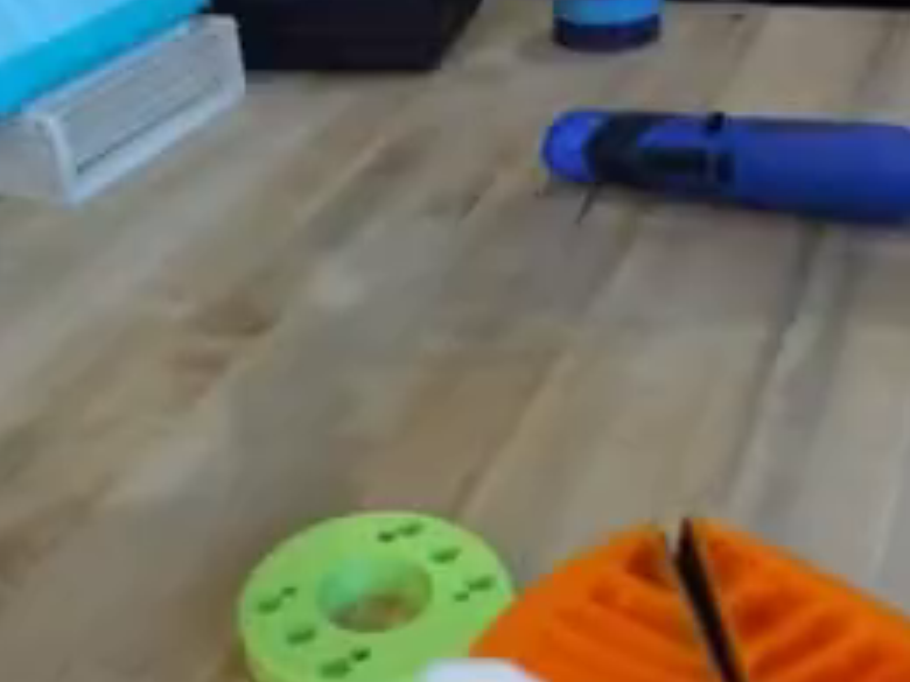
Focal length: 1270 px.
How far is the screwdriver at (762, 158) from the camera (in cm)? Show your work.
True size ≈ 4.6 cm
Endpoints: (760, 211), (765, 116)
Size in pixels = sqrt((765 - 760)^2 + (211 - 116)^2) = 95 px
Distance from the camera = focal length * true size / size in pixels = 1270 * 4.6 / 95 = 61.5 cm
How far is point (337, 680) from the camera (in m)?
0.384
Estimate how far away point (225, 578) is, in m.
0.456
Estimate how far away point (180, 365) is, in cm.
57.9
